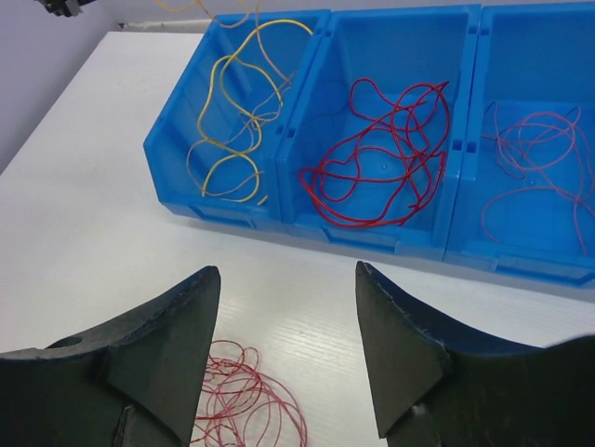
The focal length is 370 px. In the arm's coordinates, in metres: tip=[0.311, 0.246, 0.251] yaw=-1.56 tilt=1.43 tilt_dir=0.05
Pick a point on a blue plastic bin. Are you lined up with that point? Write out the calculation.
Blue plastic bin: pixel (535, 50)
Where the gripper would land, going straight down: (355, 371)
Offset right in the image ≈ 0.215 m
Offset up in the image ≈ 0.275 m
Image right, in the arm's axes = (cos(yaw), sin(yaw)) = (cos(-1.56), sin(-1.56)) = (0.011, -1.000)
Image up, in the arm's axes = (-sin(yaw), cos(yaw)) = (1.000, 0.011)
Move = offset right * image right + offset up * image up = 0.215 * (0.011, -1.000) + 0.275 * (1.000, 0.011) = (0.277, -0.212) m
Target = tip + move = (0.311, 0.246) + (0.277, -0.212) = (0.588, 0.034) m
Distance to move = sqrt(0.277^2 + (-0.212)^2) = 0.349 m
Lined up (within 0.02 m)? 0.349 >= 0.02, so no
